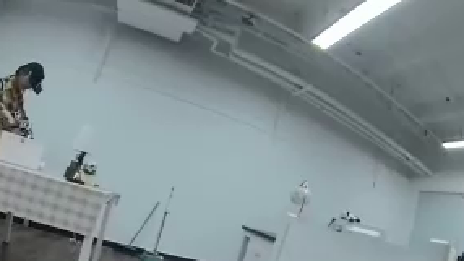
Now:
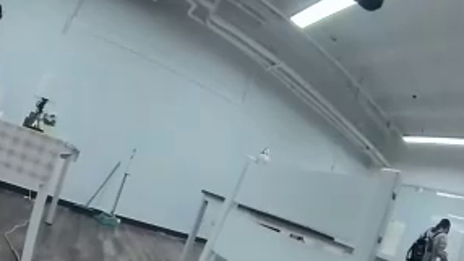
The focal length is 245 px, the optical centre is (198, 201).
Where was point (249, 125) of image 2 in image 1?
[283, 152]
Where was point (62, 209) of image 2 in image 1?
[106, 250]
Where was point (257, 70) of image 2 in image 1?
[285, 96]
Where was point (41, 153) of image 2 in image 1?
[84, 205]
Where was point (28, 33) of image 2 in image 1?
[63, 84]
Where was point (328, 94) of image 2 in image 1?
[360, 110]
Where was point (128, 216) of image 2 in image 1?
[171, 253]
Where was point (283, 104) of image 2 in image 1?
[315, 126]
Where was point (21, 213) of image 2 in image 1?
[68, 256]
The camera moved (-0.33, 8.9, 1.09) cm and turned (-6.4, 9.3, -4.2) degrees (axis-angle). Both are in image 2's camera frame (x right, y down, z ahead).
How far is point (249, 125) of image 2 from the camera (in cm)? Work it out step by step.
Match in image 1: (283, 152)
Lens distortion: small
Corrected for the turn = (283, 152) rotated by (6.4, -9.3, 4.2) degrees = (246, 130)
Disparity in y = 130 - 125 = 5 px, too small to triangulate
Depth ≈ 366.4 cm
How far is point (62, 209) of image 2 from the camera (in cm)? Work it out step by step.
Match in image 1: (106, 250)
Lens distortion: too large to triangulate
Depth ≈ 269.4 cm
